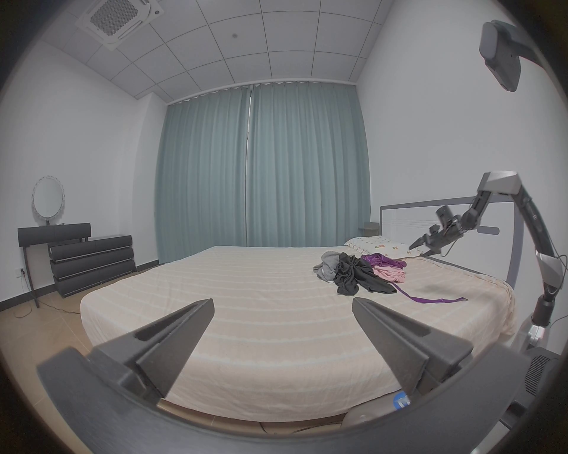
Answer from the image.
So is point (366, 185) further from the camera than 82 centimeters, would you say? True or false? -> True
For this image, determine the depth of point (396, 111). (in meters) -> Approx. 1.102 meters
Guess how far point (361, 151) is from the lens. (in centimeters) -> Approx. 187.2 centimeters
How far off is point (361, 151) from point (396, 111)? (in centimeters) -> Approx. 78.2 centimeters
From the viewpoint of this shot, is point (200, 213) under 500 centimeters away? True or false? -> True
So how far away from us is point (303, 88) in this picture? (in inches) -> Approx. 72.8 inches
